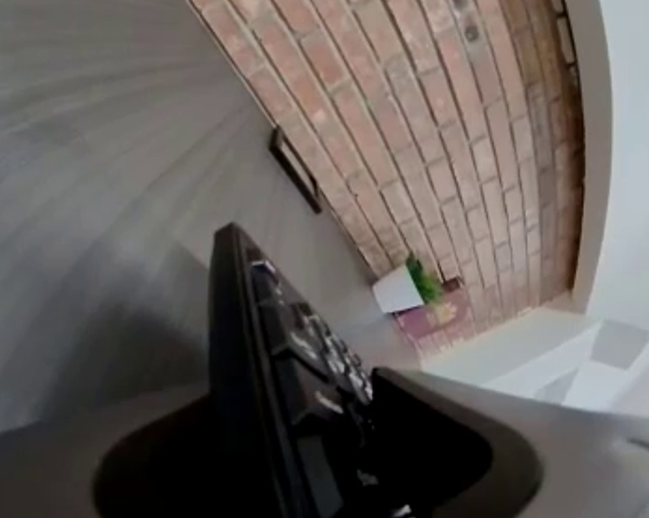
Prompt: What distance is the spot at pixel <187, 354> from the camera at in inches? No need to be exact. Format: JSON
Response: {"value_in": 5}

Prompt: For the spot at pixel <397, 156> and the spot at pixel <309, 217>, how much farther from the camera is the first in inches? No need to be exact. Format: JSON
Response: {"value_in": 5}

Prompt: Estimate the true distance between the spot at pixel <236, 322> and the spot at pixel <520, 195>. Report lengths in inches. No need to be exact. Format: JSON
Response: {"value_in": 33}

Prompt: The spot at pixel <118, 96>: more than 9.9 inches from the lens or not? Format: JSON
Response: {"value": false}

Prompt: Check whether the distance from the camera to the spot at pixel <236, 322> exceeds 1.6 inches. Format: JSON
Response: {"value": true}

